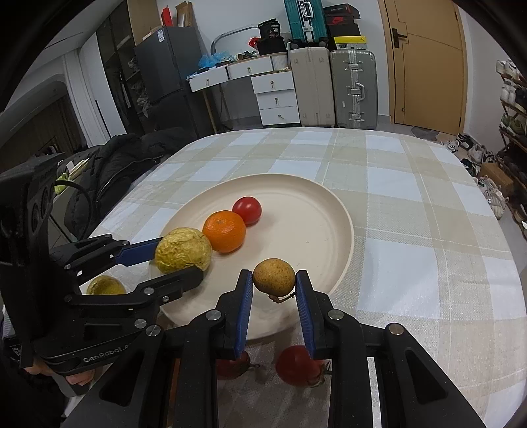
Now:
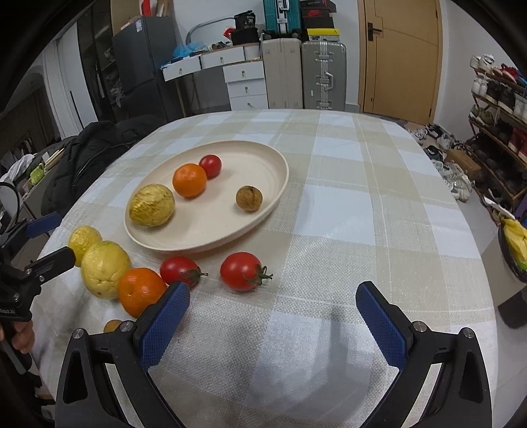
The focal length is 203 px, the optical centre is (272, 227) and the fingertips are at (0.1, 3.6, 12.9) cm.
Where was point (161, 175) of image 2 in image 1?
[191, 215]
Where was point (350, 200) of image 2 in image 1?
[415, 259]
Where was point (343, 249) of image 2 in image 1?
[407, 327]
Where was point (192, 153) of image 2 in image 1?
[227, 188]
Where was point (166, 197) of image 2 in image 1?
[199, 246]
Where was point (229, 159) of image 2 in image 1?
[272, 198]
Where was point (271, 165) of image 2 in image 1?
[325, 211]
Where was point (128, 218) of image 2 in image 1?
[156, 267]
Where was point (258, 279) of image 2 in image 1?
[322, 377]
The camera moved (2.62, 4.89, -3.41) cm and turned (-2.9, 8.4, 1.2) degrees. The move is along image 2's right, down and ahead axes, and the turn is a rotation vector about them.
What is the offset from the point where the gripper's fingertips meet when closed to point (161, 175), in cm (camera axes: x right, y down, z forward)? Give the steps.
Same point in image 1: (191, 215)
Lens distortion: too large to triangulate
Depth by eye ≈ 25.1 cm
Right of the camera ≈ -16.0 cm
Down from the camera ≈ -7.4 cm
From the fingertips = (right, down, depth) - fingertips = (-16.0, -7.4, 25.1) - (0.1, 3.6, 12.9) = (-16.1, -11.0, 12.2) cm
Would the fingertips close on that exact spot? no
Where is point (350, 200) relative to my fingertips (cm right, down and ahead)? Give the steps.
Same point in image 1: (415, 259)
Lens distortion: too large to triangulate
Depth by eye ≈ 20.7 cm
Right of the camera ≈ 8.4 cm
Down from the camera ≈ -3.0 cm
From the fingertips = (right, down, depth) - fingertips = (8.4, -3.0, 20.7) - (0.1, 3.6, 12.9) = (8.3, -6.6, 7.8) cm
Would the fingertips close on that exact spot? no
